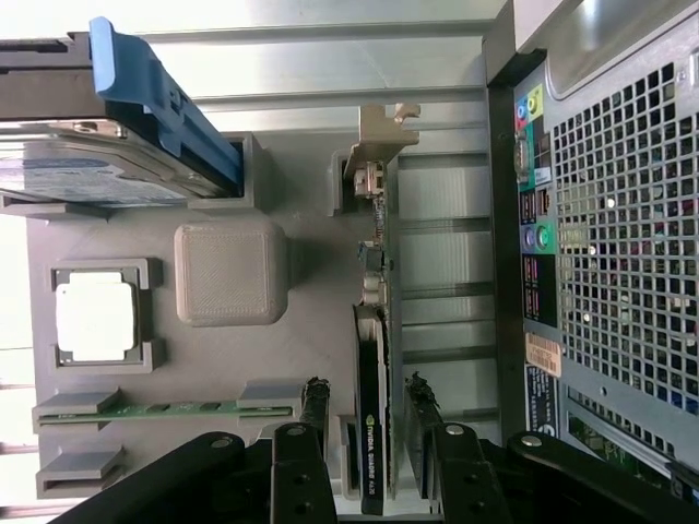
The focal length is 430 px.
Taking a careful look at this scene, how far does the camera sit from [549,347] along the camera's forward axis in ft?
0.722

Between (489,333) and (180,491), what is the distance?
0.716 feet

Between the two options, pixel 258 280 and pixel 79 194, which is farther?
pixel 79 194

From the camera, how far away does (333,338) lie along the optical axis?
258 millimetres

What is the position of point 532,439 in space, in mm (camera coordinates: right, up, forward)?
(43, -41, 101)

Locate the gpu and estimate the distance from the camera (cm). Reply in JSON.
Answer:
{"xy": [371, 360], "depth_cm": 18.2}

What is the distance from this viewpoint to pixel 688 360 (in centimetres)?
13.3

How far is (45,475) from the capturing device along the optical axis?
0.232 meters

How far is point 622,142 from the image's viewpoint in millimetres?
159

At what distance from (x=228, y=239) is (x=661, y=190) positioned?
140mm

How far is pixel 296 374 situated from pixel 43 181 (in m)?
0.161

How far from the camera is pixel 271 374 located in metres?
0.258

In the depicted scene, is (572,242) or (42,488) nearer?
(572,242)

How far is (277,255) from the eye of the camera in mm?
119

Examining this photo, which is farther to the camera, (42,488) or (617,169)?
(42,488)

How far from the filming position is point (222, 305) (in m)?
0.115

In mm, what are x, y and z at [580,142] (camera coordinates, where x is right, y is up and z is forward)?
(100, 54, 184)

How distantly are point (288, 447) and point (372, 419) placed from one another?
9.4 cm
